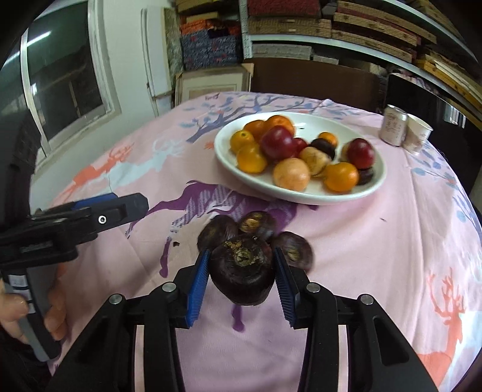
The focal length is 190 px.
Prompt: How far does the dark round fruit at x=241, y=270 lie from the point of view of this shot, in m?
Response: 0.105 metres

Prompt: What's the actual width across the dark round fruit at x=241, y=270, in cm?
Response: 3.9 centimetres

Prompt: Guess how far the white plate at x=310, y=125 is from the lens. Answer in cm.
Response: 32.8 centimetres

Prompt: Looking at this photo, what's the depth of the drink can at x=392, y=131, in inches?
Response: 11.6 inches

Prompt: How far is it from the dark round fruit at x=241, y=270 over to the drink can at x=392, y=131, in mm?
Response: 443 millimetres

